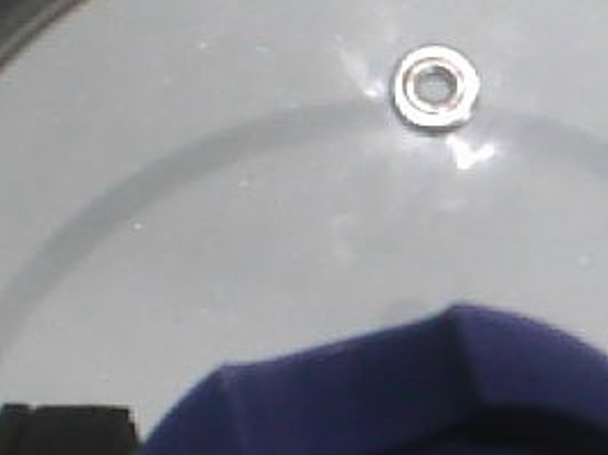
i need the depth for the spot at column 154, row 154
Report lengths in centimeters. Estimated at 19.5 cm.
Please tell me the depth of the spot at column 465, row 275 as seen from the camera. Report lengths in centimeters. About 19.2 cm from the camera.
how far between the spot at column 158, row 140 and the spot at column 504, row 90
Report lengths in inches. Best guess: 2.3 in.
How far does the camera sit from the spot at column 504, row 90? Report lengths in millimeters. I'd estimate 190 mm.
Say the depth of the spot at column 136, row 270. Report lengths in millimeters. Around 196 mm.
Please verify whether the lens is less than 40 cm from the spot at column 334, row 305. yes
